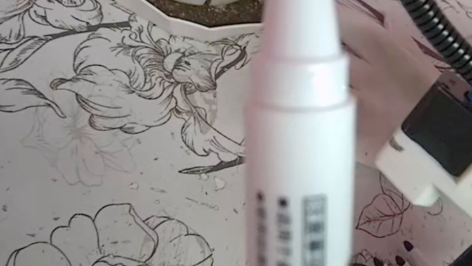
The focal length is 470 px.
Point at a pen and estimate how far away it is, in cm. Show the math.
Position in the image: (303, 110)
Opposite edges: (246, 194), (352, 194)
Size in the image = 352 - 246 = 106 px
Real size ≈ 1.3 cm
Distance = focal length × real size / size in the image = 470 × 1.3 / 106 = 5.8 cm
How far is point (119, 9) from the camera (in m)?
0.293
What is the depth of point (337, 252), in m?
0.057
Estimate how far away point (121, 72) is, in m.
0.276
